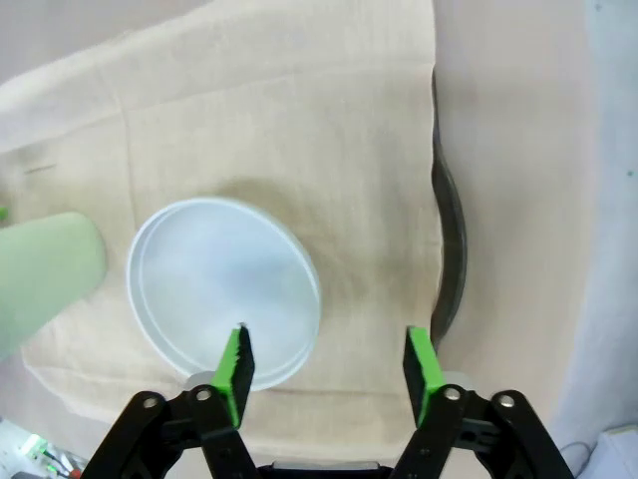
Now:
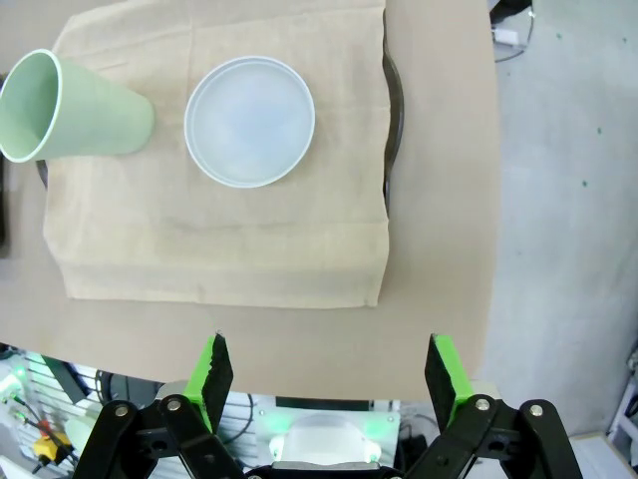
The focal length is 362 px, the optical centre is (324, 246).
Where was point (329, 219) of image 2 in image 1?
[353, 390]
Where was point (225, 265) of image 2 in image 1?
hidden
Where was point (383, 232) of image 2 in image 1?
hidden
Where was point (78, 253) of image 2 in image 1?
[65, 390]
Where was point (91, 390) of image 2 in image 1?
hidden
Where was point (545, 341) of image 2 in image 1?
[584, 338]
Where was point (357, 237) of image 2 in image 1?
[390, 410]
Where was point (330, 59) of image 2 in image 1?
[342, 159]
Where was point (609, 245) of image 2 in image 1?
out of view
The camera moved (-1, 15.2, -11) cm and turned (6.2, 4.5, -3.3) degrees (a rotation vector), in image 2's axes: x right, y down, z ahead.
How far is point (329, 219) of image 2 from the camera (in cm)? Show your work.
Match in image 1: (353, 390)
Lens distortion: too large to triangulate
Depth ≈ 33.7 cm
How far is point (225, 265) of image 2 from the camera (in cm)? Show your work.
Match in image 1: hidden, so can't triangulate
Depth ≈ 34.8 cm
